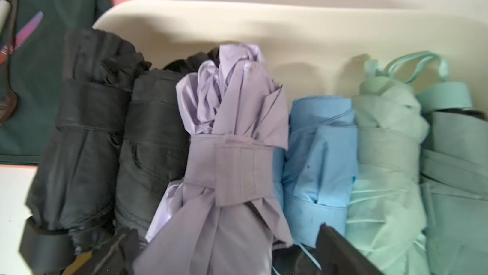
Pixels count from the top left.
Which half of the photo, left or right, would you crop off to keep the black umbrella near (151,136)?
Right

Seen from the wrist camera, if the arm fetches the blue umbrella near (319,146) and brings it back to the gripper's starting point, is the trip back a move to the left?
Yes

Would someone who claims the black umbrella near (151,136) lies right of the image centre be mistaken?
Yes

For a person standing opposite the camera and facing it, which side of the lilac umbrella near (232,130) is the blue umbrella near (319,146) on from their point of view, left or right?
Left

